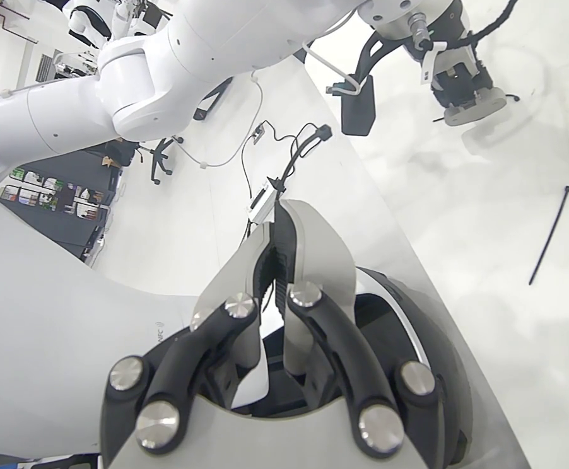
**Question:** So how far away from us is pixel (200, 23) in this picture?
1) 23.3 cm 2) 15.6 cm
**Answer:** 1

**Question:** Could you estimate how far pixel (334, 162) is from the camera?
1) 365.3 cm 2) 228.6 cm 3) 143.1 cm
**Answer:** 3

**Question:** How far apart, point to point, are pixel (556, 337) and pixel (334, 162)?
1) 124.3 cm 2) 72.9 cm 3) 42.8 cm 4) 25.1 cm
**Answer:** 1

**Question:** What's the distance to pixel (556, 337) from the camera position?
1) 8.4 cm 2) 26.4 cm 3) 4.7 cm 4) 14.9 cm
**Answer:** 2

